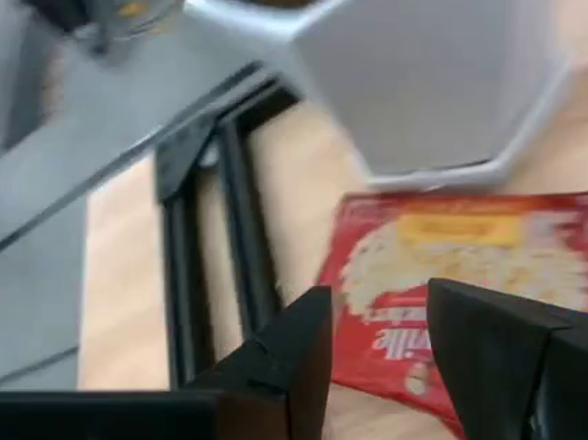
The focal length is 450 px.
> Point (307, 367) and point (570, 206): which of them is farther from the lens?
point (570, 206)
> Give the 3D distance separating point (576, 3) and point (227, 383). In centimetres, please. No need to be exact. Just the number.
29
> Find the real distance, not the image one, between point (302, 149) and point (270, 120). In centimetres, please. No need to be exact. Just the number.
4
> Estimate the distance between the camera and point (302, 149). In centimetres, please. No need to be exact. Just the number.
28
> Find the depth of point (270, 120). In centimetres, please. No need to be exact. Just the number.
31
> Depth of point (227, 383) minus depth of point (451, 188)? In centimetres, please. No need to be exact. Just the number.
-16
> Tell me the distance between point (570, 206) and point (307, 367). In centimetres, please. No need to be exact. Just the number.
15
